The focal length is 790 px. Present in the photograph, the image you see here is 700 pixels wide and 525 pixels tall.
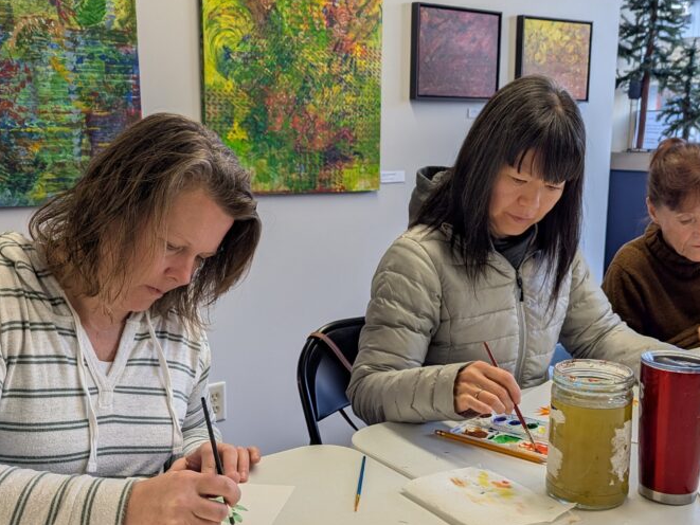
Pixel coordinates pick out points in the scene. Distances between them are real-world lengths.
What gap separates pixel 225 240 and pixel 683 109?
3.21 m

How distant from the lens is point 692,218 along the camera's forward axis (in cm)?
200

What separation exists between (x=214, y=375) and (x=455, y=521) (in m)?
1.86

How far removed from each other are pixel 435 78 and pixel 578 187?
1.62 m

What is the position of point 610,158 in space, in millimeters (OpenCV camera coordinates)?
(1358, -544, 4060)

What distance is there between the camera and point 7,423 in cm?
104

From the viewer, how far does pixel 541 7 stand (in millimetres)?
3430

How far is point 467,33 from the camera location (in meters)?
3.16

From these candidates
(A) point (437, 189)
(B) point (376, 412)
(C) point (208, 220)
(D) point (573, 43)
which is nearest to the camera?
(C) point (208, 220)

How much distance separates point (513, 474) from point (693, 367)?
0.94 feet

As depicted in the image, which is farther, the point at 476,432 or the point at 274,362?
the point at 274,362

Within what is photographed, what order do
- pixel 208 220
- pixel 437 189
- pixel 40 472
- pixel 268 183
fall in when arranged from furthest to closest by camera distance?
pixel 268 183, pixel 437 189, pixel 208 220, pixel 40 472

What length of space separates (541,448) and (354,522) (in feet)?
1.14

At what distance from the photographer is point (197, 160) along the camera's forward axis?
3.48 ft

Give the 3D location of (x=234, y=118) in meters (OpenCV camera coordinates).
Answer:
(-0.38, -0.47, 2.63)

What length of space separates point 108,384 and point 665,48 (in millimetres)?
3619

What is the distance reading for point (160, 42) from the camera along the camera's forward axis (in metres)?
2.47

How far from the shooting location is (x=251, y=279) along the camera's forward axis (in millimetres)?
2771

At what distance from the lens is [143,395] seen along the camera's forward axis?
116 centimetres

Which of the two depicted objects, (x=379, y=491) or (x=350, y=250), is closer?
(x=379, y=491)

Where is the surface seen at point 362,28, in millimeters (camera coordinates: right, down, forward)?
(48, -846, 2876)

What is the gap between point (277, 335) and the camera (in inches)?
112

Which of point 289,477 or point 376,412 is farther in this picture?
point 376,412
